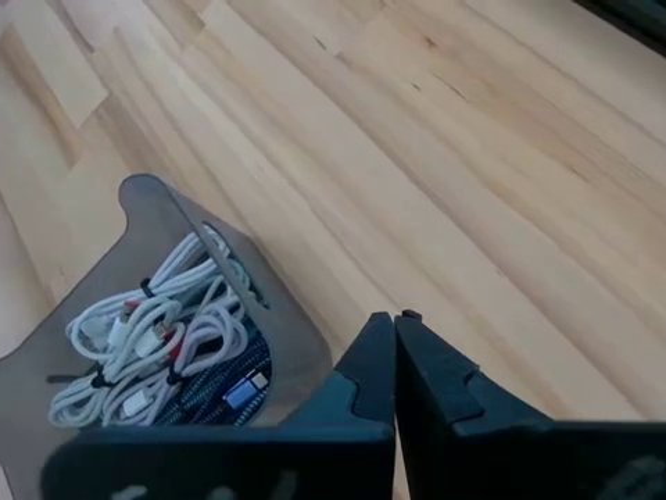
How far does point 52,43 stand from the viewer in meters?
0.428

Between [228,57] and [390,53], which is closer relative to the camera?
[390,53]

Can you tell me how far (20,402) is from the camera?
34.9cm

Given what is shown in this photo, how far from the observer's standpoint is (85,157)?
0.377 m

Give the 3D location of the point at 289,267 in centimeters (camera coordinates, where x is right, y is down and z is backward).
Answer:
(-2.7, 1.1, -28.5)

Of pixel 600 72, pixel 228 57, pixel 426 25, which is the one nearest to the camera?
pixel 600 72

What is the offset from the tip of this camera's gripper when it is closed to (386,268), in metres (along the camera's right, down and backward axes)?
(0.016, -0.008, -0.152)

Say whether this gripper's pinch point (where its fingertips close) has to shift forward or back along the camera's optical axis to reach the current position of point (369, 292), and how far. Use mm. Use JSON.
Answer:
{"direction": "forward", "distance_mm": 153}

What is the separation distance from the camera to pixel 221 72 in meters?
0.341

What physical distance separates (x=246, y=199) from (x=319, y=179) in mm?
55

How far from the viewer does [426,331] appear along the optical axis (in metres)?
0.094

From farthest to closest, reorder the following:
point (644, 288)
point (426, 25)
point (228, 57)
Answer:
point (228, 57) > point (426, 25) > point (644, 288)

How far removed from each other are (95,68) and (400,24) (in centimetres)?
27.1

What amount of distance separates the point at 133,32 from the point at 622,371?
16.95 inches

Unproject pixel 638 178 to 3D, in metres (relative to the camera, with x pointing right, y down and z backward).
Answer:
(0.155, -0.036, -0.221)

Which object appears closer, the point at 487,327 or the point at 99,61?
the point at 487,327

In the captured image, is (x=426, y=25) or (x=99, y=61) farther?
(x=99, y=61)

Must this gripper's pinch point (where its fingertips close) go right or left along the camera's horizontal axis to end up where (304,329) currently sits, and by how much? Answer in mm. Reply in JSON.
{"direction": "left", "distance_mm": 32}

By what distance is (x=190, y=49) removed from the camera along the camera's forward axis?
14.10 inches

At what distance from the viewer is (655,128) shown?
22.2 centimetres

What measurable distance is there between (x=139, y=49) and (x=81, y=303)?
0.213 meters

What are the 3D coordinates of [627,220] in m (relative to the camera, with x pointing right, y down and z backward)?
(0.148, -0.015, -0.219)

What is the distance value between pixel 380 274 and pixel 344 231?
0.117 ft

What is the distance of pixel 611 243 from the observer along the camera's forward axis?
8.64 inches

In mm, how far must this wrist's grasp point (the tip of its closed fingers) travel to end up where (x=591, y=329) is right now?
156

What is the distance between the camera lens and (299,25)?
1.057ft

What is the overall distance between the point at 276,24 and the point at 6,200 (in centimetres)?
28.5
